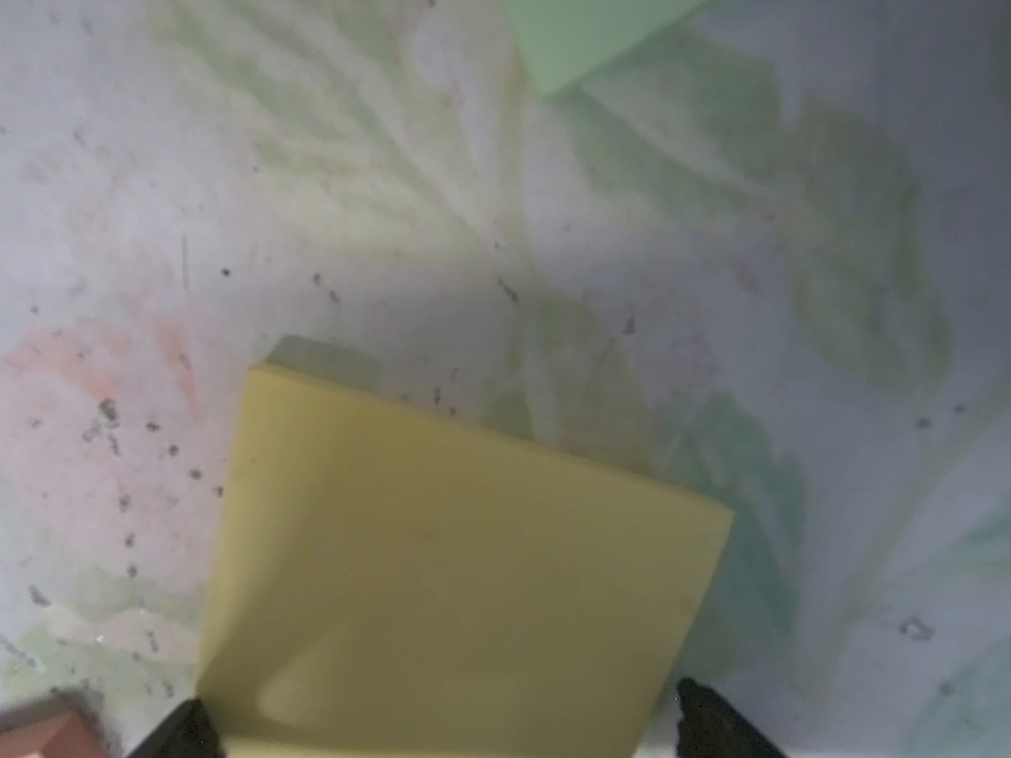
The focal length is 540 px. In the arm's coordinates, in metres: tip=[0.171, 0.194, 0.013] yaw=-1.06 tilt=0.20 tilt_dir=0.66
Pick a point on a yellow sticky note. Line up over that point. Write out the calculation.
Yellow sticky note: at (455, 598)
Spot straight below the gripper: (438, 715)
Gap right in the picture ~ 0.002 m
Gap up in the picture ~ 0.024 m
Picture right, in the arm's axes = (cos(yaw), sin(yaw)) = (cos(-1.06), sin(-1.06)) = (0.489, -0.872)
Picture up, in the arm's axes = (-sin(yaw), cos(yaw)) = (0.872, 0.489)
Move = gap right * picture right + gap up * picture up = 0.002 * (0.489, -0.872) + 0.024 * (0.872, 0.489) = (0.022, 0.010) m
New position = tip + move = (0.171, 0.194) + (0.022, 0.010) = (0.193, 0.204) m
Distance to move = sqrt(0.022**2 + 0.010**2) = 0.024 m
Lined up before moving (within 0.02 m)? 0.024 >= 0.02, so no
